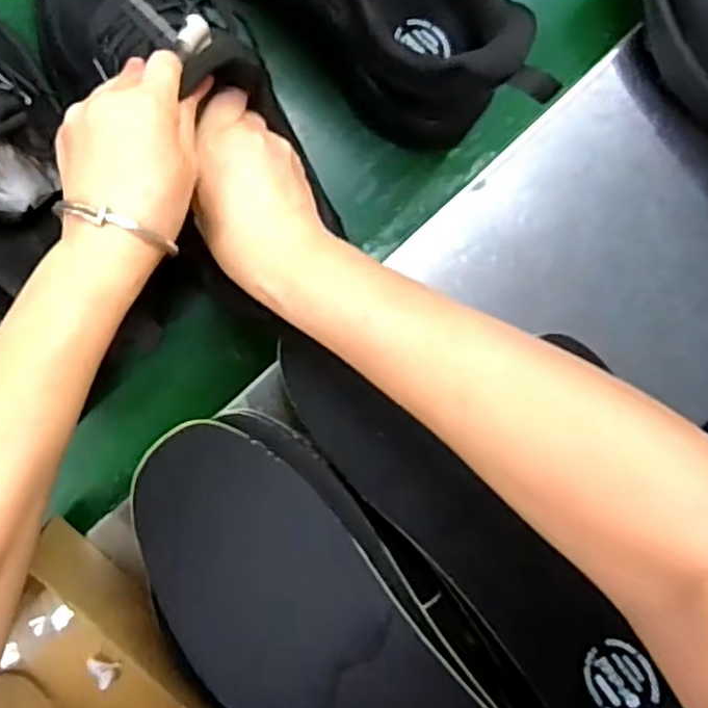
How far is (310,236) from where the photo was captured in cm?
37.0

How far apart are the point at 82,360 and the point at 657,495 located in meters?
0.230

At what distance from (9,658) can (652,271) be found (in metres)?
0.519

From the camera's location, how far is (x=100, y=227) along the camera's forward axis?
313mm

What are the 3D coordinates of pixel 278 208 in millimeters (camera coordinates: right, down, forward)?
(-43, -78, 370)

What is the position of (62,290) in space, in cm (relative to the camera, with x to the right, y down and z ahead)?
(-13.5, -2.9, 30.7)

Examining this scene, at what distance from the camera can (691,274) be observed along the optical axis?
22.41 inches

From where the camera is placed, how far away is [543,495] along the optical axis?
0.325 metres

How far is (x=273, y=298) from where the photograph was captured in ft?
1.206

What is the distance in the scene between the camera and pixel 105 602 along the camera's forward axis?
43.2 centimetres

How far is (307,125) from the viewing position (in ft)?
1.751

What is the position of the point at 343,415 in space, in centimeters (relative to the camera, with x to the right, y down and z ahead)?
(-1.2, 3.2, 42.8)

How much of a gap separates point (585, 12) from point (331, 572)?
0.464 meters

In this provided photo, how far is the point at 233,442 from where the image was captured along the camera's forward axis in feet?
1.261

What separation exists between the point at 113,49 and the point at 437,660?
0.372m

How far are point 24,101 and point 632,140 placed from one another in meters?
0.420

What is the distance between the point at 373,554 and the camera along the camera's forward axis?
1.281 feet

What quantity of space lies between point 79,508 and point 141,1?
0.360 metres
